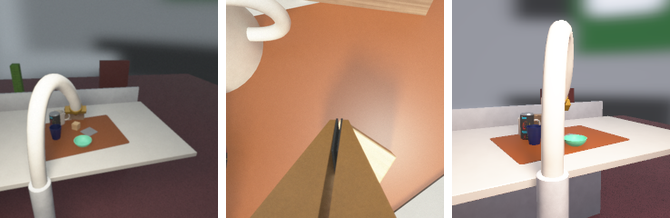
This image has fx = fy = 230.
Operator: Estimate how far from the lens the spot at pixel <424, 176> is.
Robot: 168 mm
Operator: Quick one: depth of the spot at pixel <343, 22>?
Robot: 188 mm
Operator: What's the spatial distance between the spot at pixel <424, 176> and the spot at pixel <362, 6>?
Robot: 143 mm
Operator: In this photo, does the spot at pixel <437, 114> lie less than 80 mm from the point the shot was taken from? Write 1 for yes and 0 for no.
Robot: 0
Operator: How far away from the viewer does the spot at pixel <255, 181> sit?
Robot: 187 mm
